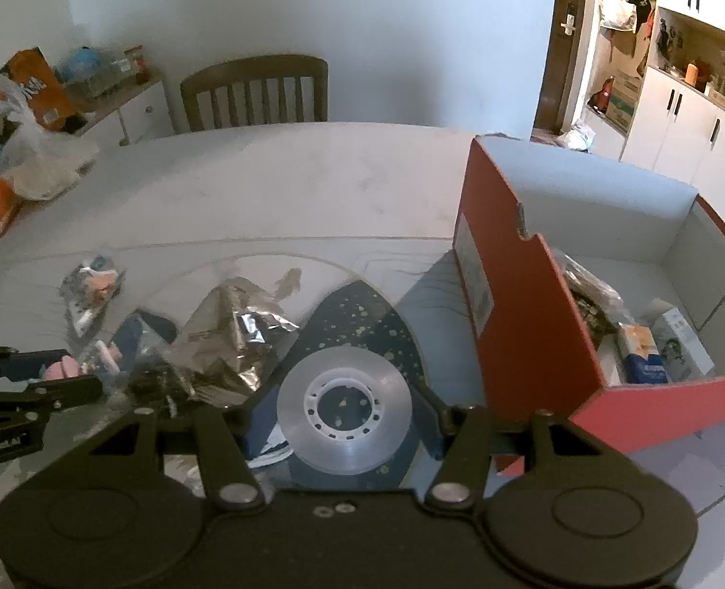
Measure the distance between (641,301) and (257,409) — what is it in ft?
1.097

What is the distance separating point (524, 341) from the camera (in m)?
0.166

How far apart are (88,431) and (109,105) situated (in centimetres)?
90.5

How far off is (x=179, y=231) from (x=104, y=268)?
85 millimetres

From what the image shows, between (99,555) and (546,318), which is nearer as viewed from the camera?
(99,555)

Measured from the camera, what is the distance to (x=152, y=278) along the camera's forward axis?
0.276 metres

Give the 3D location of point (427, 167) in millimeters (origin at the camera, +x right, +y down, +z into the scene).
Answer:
(78, -150, 402)

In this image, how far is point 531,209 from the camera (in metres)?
0.278

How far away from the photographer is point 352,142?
1.466ft

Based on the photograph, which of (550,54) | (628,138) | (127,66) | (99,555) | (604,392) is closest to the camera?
(99,555)

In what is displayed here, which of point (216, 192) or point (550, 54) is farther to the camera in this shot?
point (550, 54)

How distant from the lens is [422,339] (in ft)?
0.804

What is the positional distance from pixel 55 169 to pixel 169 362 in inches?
19.14

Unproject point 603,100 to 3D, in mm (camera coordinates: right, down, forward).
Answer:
(1676, -1346, 1792)

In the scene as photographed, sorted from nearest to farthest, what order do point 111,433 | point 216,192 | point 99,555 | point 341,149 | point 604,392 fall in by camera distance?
point 99,555, point 111,433, point 604,392, point 216,192, point 341,149

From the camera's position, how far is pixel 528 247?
0.167 m

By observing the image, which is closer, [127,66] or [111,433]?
[111,433]

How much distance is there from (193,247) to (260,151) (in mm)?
194

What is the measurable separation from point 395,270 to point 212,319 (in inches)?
5.73

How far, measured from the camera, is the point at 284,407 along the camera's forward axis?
11.5 cm

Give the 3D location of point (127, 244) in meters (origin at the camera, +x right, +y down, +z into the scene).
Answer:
(-0.242, -0.054, 0.311)

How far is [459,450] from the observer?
70mm

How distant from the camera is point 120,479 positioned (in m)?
0.050
